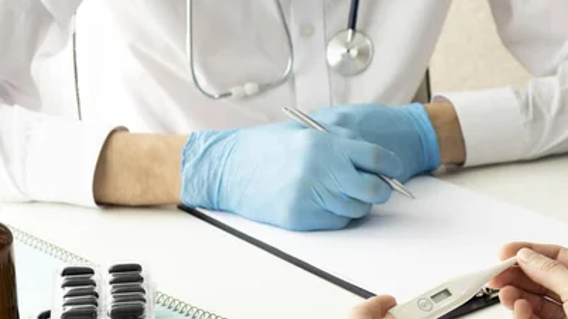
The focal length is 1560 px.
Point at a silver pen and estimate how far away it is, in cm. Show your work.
Location: (320, 127)
Edge pixels: (284, 107), (416, 198)
Size in pixels = sqrt((416 - 284)**2 + (198 - 107)**2) = 160 px
Actual size ~ 12.3 cm
Depth = focal length * actual size / size in pixels = 1560 * 12.3 / 160 = 119.9 cm
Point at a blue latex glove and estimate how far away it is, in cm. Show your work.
Location: (286, 174)
Edge pixels: (181, 168), (396, 174)
Size in pixels = sqrt((396 - 181)**2 + (174 - 168)**2) = 215 px
Actual size ~ 16.0 cm
Depth = focal length * actual size / size in pixels = 1560 * 16.0 / 215 = 116.1 cm
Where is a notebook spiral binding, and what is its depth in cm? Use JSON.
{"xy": [160, 297], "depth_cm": 101.3}
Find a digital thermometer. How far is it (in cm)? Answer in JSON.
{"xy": [444, 298], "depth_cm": 95.7}
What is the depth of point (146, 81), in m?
1.46
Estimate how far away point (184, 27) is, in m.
1.41
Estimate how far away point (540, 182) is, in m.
1.27
